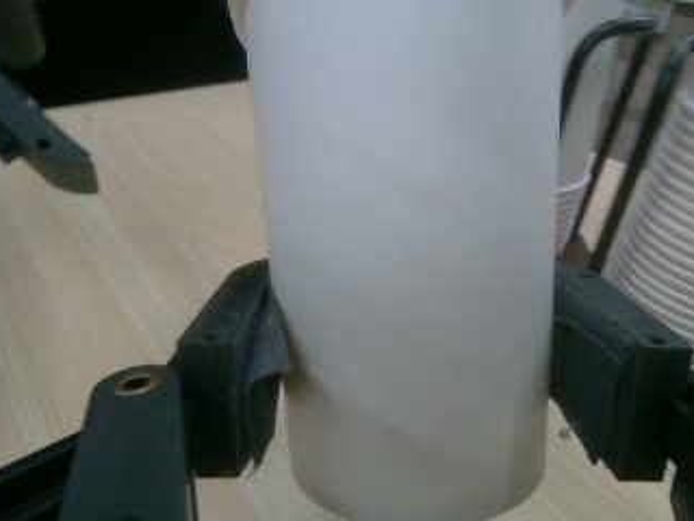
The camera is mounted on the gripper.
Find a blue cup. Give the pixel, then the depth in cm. No blue cup in view, so I can't say.
